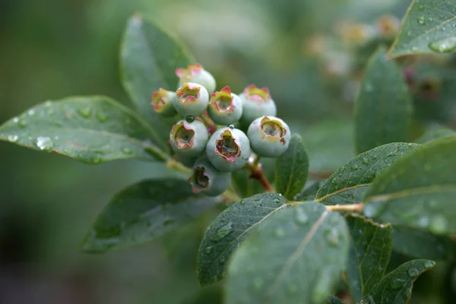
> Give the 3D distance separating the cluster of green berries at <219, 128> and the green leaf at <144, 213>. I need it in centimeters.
3.2 centimetres.
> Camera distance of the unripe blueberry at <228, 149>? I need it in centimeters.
14.8 centimetres.
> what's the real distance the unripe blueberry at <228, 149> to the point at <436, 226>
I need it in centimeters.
4.9 centimetres.
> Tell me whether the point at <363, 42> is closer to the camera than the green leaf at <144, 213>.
No.
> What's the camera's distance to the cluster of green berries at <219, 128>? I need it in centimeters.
15.9 centimetres.
